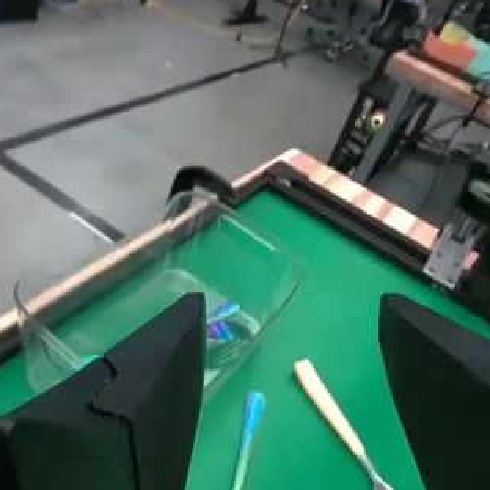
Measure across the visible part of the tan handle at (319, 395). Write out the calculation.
Actual size: about 11.2 cm
Edges: (298, 361), (360, 460)
Size in the image = sqrt((360 - 298)^2 + (460 - 361)^2) = 117 px
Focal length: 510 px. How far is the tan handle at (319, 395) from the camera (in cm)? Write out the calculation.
Depth = focal length * actual size / size in the image = 510 * 11.2 / 117 = 48.8 cm
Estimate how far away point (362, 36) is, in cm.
474.0
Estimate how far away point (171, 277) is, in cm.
60.8
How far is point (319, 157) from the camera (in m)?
3.019
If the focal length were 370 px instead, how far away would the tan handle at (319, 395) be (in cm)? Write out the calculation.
Depth = focal length * actual size / size in the image = 370 * 11.2 / 117 = 35.4 cm
